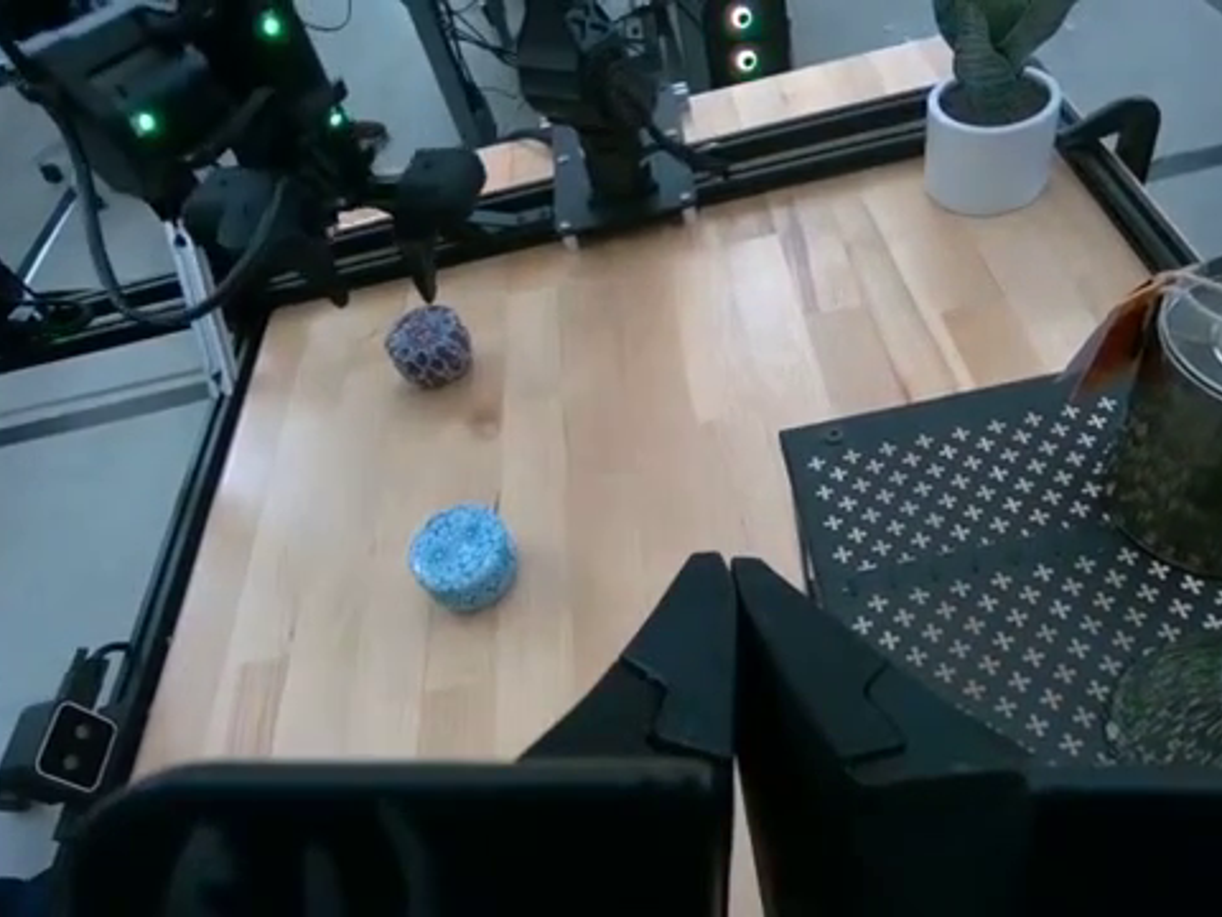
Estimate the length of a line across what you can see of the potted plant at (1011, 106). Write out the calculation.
Actual size ≈ 9.1 cm
Edges: (930, 101), (1057, 110)
Size in the image = √((1057 - 930)² + (110 - 101)²) = 127 px
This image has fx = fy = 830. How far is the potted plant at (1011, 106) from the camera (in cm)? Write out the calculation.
Depth = focal length · actual size / size in the image = 830 · 9.1 / 127 = 59.5 cm
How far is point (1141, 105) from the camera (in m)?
0.641
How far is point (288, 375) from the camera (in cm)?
70.4
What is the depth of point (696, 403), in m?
0.590
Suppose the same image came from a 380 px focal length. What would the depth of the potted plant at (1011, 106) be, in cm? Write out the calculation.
Depth = focal length · actual size / size in the image = 380 · 9.1 / 127 = 27.2 cm
